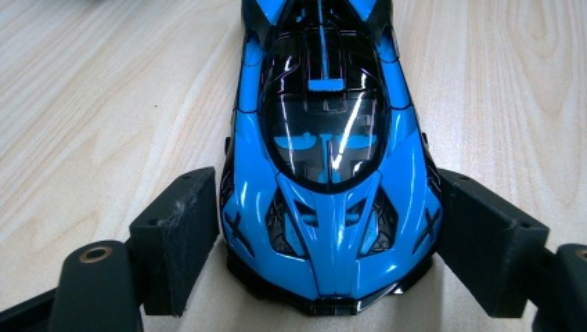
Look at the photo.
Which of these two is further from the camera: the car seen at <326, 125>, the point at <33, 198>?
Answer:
the point at <33, 198>
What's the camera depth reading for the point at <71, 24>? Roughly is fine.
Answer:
~17 cm
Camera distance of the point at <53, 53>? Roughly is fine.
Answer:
~16 cm
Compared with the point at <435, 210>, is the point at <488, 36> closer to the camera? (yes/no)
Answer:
no
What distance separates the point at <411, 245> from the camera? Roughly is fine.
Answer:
~7 cm
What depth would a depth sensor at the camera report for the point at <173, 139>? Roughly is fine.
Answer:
~13 cm
